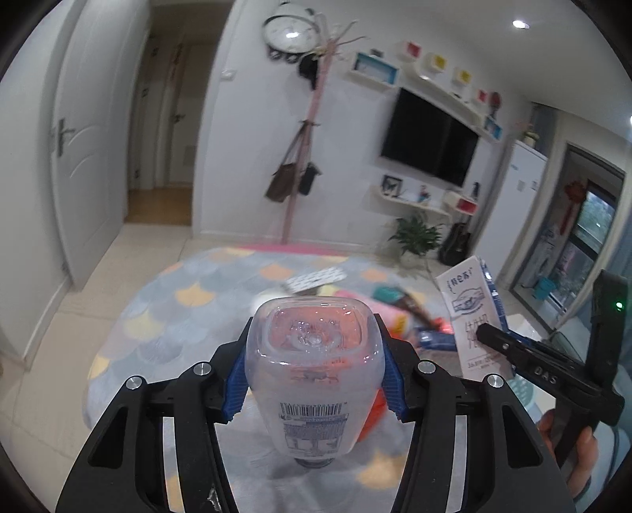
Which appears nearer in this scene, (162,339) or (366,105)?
(162,339)

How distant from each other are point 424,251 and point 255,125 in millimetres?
1768

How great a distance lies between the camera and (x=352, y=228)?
83.83 inches

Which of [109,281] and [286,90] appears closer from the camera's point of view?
[109,281]

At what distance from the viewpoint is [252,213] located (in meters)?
1.835

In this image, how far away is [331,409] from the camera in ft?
0.276

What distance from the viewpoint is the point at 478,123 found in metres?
1.750

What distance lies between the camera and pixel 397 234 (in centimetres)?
214.3

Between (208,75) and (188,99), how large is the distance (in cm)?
41.0

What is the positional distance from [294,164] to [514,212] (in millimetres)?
2402

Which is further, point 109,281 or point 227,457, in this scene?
point 109,281

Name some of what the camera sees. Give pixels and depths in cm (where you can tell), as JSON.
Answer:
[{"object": "clear plastic bottle", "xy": [314, 379]}, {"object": "patterned rug", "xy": [166, 300], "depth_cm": 30.9}]

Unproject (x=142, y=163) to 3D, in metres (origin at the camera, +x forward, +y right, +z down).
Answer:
(2.359, -2.248, -1.266)

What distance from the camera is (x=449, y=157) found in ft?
6.207

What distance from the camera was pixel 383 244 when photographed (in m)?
2.301

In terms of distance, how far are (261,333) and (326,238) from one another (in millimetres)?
2045

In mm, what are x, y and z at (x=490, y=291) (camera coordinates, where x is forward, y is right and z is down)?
(214, 190, 32)

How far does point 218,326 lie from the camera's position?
0.301 meters
